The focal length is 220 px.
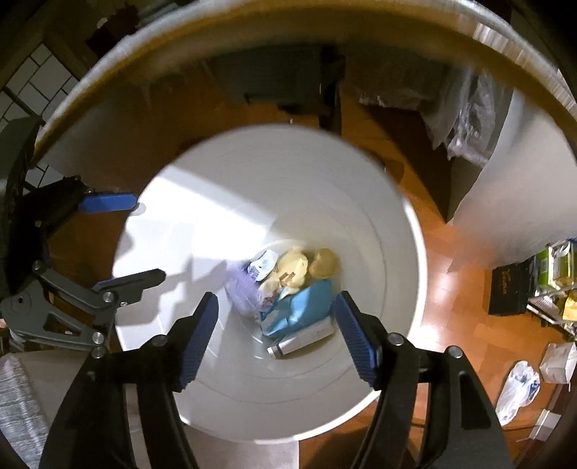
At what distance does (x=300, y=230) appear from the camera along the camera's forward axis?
305 millimetres

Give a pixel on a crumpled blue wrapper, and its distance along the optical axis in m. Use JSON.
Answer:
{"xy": [307, 307], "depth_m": 0.311}

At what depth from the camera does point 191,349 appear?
0.241ft

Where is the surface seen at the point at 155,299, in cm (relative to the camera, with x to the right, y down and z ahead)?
(-13.5, 6.2, 21.3)

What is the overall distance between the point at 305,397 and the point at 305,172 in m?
0.208

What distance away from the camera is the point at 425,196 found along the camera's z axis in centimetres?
83.2

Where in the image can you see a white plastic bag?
(518, 389)

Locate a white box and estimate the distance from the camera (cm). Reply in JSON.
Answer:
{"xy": [303, 339], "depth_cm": 26.6}

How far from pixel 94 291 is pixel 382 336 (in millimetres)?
141

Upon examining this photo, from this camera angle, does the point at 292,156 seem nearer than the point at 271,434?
No

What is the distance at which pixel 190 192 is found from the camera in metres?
0.225

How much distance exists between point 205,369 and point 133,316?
9.5 centimetres

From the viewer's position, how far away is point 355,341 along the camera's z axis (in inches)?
3.32

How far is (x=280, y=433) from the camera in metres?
0.112

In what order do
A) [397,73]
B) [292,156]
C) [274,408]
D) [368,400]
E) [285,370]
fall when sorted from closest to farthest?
[368,400]
[274,408]
[292,156]
[285,370]
[397,73]

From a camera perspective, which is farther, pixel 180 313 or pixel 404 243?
pixel 180 313

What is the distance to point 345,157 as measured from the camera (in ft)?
0.528

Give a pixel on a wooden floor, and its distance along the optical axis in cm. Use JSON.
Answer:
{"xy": [450, 288], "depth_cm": 71.6}

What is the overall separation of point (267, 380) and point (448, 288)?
0.884 meters

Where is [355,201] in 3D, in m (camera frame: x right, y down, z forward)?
(0.068, -0.037, 0.187)

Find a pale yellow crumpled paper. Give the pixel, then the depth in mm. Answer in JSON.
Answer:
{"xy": [292, 269], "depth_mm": 335}

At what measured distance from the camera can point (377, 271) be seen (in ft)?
0.593
